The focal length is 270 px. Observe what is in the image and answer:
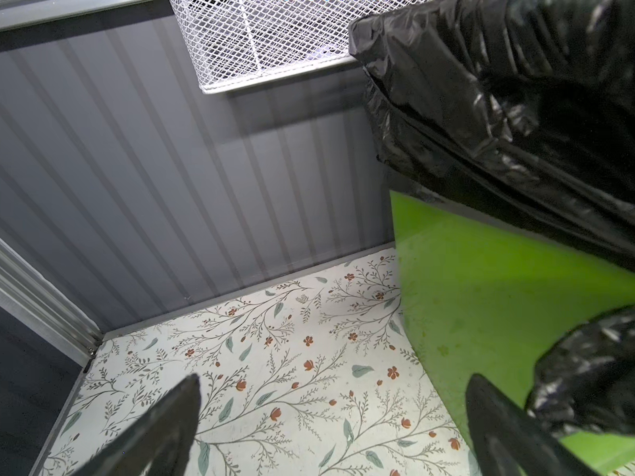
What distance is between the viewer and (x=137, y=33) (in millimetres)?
348

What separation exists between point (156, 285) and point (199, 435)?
0.970 feet

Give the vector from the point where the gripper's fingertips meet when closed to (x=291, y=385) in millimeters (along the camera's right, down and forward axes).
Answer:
(-41, 152, 302)

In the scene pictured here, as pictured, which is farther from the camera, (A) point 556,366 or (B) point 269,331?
(B) point 269,331

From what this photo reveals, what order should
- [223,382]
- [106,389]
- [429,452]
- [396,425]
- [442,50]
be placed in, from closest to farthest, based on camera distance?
[442,50], [429,452], [396,425], [223,382], [106,389]

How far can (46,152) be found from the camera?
40.2 centimetres

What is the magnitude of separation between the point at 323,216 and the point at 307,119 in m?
0.180

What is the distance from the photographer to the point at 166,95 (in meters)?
0.388

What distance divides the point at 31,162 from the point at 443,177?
1.796 feet

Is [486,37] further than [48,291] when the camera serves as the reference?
No

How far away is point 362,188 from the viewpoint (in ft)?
1.730

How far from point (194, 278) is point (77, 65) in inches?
14.10

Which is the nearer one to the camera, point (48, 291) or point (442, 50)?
point (442, 50)

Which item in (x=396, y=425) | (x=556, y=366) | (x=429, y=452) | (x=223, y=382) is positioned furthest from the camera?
(x=223, y=382)

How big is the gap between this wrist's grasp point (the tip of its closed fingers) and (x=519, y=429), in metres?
0.056

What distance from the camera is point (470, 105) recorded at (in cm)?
9.9

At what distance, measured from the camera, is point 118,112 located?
1.280 ft

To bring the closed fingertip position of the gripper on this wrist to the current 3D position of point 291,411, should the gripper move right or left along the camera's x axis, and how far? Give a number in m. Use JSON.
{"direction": "left", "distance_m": 0.039}

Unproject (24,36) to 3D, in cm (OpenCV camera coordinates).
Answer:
(-34.3, -22.2, 33.4)

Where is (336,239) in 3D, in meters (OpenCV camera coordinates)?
(0.044, 0.003, 0.585)

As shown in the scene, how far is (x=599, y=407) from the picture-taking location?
0.240 ft

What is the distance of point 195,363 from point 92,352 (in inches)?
11.24

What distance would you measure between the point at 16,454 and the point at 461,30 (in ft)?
2.353

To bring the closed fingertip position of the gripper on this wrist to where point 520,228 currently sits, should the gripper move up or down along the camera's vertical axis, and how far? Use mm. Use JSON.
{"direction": "up", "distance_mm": 55}

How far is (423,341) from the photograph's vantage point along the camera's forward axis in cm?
33.3

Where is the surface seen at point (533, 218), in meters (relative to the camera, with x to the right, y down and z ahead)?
(0.090, -0.007, 0.106)

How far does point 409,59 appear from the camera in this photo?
12.5 cm
